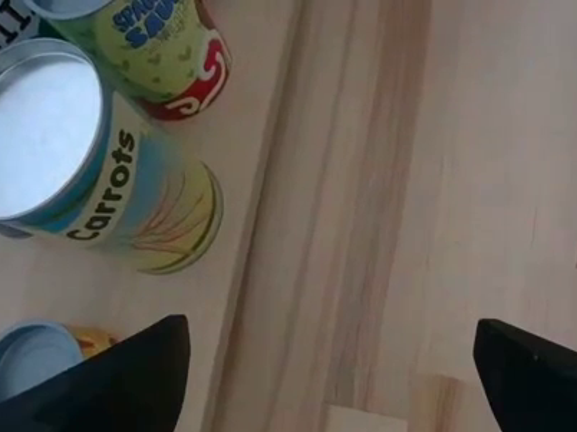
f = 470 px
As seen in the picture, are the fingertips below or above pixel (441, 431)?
above

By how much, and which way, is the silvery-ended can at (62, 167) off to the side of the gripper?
left: 8.8 centimeters

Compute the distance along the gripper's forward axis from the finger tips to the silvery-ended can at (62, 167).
roughly 5.5 centimeters

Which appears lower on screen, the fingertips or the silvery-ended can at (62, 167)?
the fingertips

